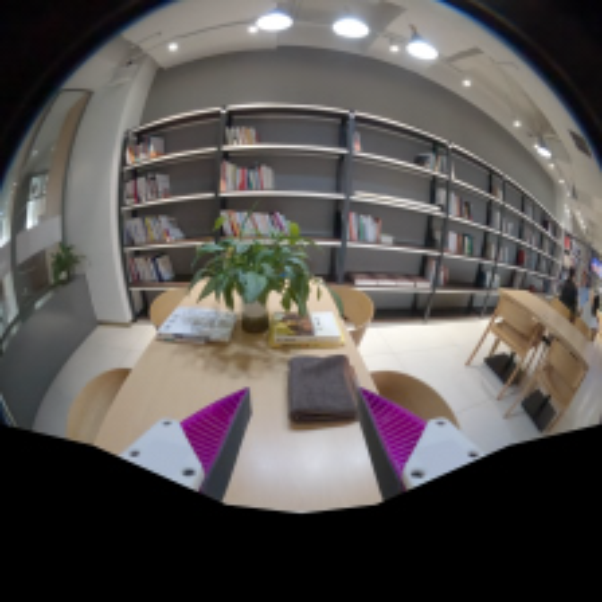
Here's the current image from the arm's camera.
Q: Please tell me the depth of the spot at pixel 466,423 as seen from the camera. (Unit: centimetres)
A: Maybe 112.4 centimetres.
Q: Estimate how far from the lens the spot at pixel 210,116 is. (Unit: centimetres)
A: 150.3 centimetres from the camera.
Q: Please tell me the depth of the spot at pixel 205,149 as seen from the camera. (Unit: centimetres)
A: It's roughly 150.8 centimetres from the lens.
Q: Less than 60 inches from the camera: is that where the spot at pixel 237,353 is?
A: yes
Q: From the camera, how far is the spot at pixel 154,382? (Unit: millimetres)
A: Depth: 504 millimetres.
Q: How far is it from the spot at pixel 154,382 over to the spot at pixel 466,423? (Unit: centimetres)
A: About 175.1 centimetres apart.
